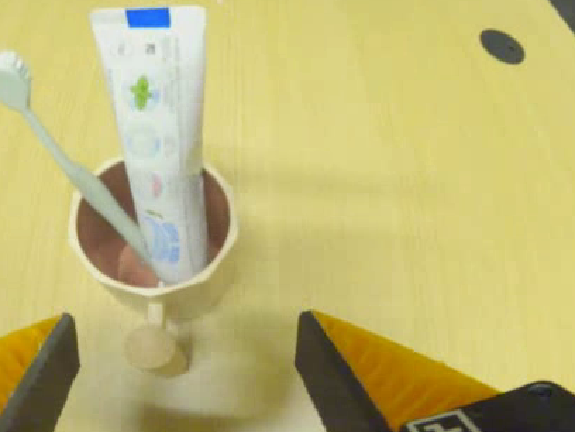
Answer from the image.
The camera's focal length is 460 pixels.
### How far away from the viewer does the desktop at (415, 198) sit in millimetres? No need to be exact. Just the number.
335

### whether the point at (539, 188) is farther from the viewer than the point at (344, 270)
Yep

### Quick one: depth of the point at (176, 297) in millimetres? No need to be exact. Just the number.
195

